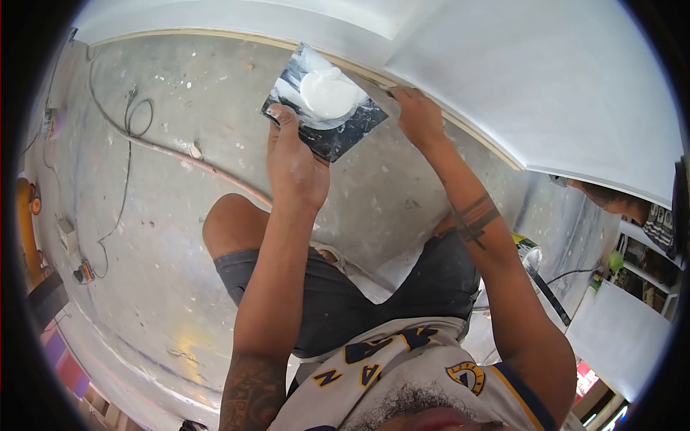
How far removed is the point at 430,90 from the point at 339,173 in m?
0.31

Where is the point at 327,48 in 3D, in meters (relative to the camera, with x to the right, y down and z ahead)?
(-0.060, -0.367, 0.393)

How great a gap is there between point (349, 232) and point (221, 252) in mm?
383

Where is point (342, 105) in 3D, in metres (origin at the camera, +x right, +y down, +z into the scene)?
(-0.015, -0.134, 0.254)

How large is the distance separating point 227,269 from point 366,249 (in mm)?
421

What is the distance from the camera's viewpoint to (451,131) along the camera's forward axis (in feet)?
1.99

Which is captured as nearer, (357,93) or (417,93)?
(357,93)

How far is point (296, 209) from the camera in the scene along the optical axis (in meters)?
0.24

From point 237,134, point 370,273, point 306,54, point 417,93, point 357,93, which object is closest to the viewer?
point 306,54

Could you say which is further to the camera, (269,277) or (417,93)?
(417,93)

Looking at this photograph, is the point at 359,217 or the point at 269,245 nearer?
the point at 269,245

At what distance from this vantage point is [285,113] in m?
0.22

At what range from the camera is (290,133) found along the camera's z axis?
22.3 centimetres

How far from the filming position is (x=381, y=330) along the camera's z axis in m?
0.37

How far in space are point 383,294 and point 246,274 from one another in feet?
1.67

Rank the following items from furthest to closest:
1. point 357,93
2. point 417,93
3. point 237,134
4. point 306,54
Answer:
point 237,134 > point 417,93 > point 357,93 > point 306,54

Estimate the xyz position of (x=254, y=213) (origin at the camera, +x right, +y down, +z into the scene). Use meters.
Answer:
(-0.151, 0.001, 0.312)

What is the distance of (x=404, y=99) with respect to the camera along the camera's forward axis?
0.36 metres

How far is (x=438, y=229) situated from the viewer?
615 mm

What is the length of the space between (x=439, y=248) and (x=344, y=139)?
402 millimetres

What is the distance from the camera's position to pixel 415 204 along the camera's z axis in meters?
0.65

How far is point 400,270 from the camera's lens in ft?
2.27

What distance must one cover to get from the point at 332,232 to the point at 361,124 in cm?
38.6
